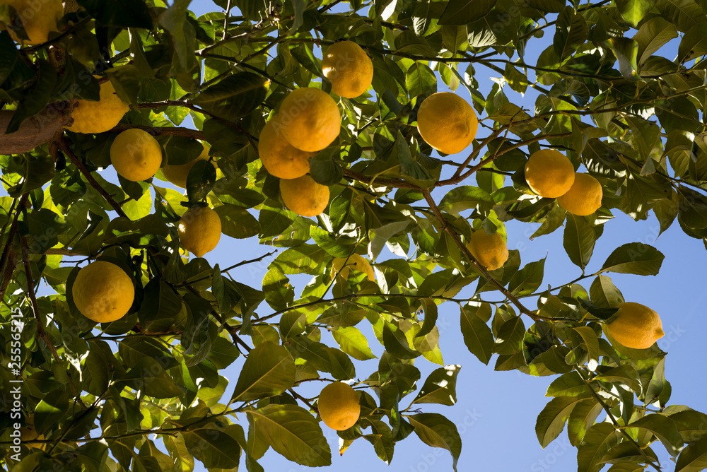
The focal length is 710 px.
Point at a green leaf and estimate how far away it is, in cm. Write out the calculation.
Pixel: (293, 434)
Edge pixels: (249, 410), (331, 461)
Size in pixels = sqrt((331 - 249)**2 + (461 - 410)**2) = 97 px
Real size ~ 11.3 cm
Distance = focal length * real size / size in pixels = 710 * 11.3 / 97 = 82.7 cm
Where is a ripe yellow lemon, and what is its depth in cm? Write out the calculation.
Pixel: (310, 119)
Edge pixels: (295, 90), (324, 148)
Size in pixels = sqrt((324 - 295)**2 + (148 - 90)**2) = 65 px
Real size ~ 6.5 cm
Distance = focal length * real size / size in pixels = 710 * 6.5 / 65 = 71.0 cm
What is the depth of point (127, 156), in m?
0.836
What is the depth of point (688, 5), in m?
0.879
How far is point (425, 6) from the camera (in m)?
0.880
